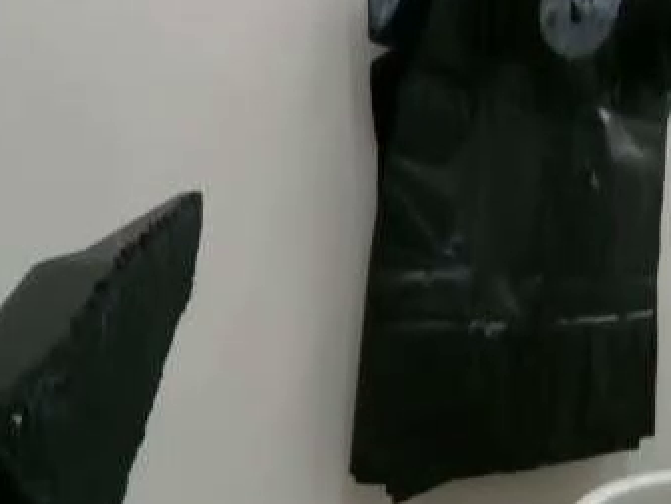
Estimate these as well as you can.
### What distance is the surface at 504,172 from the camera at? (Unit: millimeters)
516

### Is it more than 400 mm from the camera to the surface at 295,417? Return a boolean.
True

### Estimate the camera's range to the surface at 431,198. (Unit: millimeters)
500

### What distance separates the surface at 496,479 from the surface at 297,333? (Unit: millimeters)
228

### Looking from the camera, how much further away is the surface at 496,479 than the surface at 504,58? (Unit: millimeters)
88

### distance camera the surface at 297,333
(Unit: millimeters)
506

